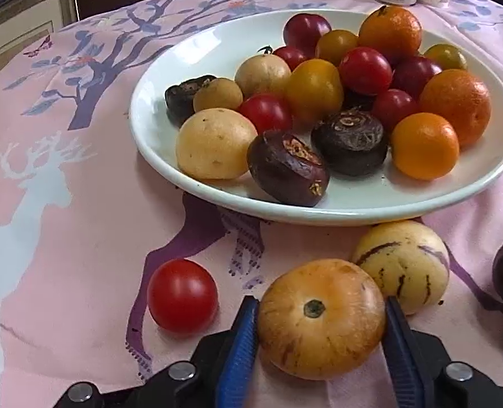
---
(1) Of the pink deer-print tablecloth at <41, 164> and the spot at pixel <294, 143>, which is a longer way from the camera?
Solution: The pink deer-print tablecloth at <41, 164>
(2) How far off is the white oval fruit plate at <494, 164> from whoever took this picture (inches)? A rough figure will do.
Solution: 6 in
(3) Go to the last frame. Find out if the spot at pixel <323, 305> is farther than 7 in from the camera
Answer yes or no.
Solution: No
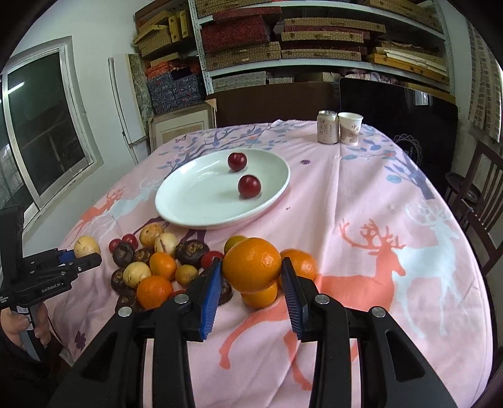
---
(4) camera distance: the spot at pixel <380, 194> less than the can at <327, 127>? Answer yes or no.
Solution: Yes
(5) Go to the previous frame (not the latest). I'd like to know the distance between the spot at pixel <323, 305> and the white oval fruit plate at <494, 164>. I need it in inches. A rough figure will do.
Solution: 5 in
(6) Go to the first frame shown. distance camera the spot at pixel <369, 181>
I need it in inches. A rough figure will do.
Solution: 7 in
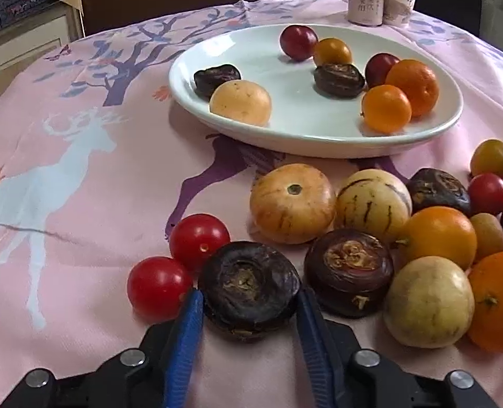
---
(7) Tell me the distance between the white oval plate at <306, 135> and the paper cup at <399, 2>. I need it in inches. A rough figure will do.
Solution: 19 in
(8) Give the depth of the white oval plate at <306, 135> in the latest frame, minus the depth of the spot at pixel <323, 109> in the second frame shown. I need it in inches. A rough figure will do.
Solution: -36 in
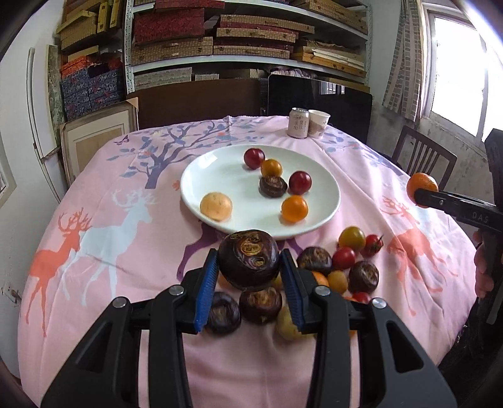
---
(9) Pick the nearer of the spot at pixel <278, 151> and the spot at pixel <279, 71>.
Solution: The spot at pixel <278, 151>
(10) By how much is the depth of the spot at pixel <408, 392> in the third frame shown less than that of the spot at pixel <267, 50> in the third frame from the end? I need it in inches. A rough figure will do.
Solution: 34 in
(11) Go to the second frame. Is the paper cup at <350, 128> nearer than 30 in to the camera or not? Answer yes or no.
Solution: Yes
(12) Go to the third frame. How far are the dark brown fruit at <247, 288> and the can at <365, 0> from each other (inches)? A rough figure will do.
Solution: 22 in
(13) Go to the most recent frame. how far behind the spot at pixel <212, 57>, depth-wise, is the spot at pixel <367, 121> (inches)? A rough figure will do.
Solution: 16 in
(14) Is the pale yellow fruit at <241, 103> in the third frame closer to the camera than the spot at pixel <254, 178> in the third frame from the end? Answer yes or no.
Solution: Yes
